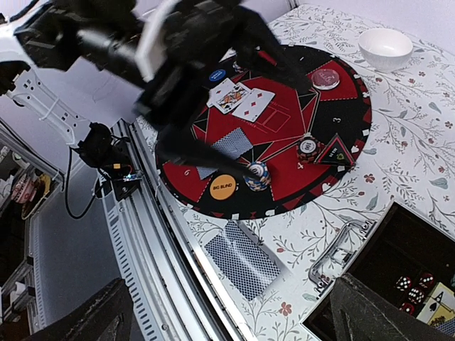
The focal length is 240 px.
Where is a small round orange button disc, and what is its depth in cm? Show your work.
Location: (223, 186)
Opposite edges: (210, 193), (236, 181)
Apparent size = √((236 − 210)² + (193 − 181)²) = 29 px
Actual size ≈ 5.0 cm
Distance from the camera = focal length × actual size ÷ apparent size = 240 × 5.0 ÷ 29 = 41.4 cm
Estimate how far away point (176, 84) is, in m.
0.163
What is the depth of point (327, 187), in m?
0.349
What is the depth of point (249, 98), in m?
0.516
